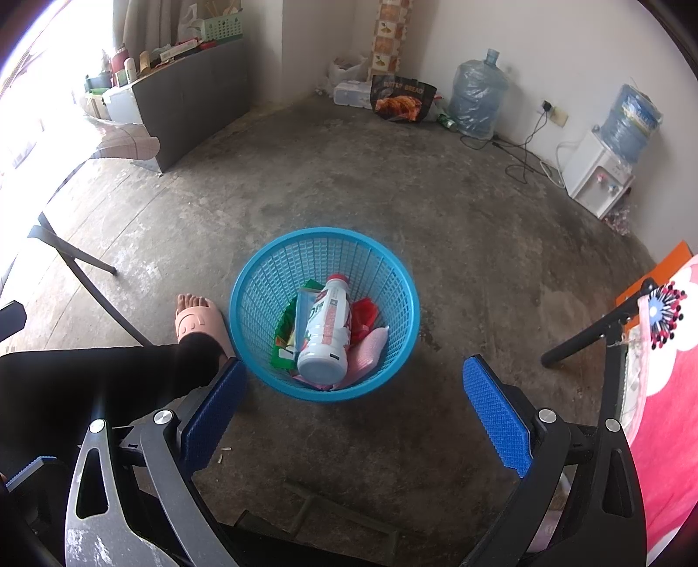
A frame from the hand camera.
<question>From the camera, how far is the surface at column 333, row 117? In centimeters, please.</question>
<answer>Roughly 106 centimeters.</answer>
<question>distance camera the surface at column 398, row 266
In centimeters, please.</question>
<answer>It's roughly 40 centimeters from the lens.</answer>
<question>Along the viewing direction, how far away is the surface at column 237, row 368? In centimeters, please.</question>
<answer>It's 11 centimeters away.</answer>
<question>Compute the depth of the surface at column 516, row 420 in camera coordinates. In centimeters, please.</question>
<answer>7 centimeters, roughly.</answer>
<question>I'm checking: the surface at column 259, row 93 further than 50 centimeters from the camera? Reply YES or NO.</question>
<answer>YES</answer>
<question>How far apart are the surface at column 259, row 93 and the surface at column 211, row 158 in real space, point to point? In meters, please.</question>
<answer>About 0.54 meters, straight-line.</answer>
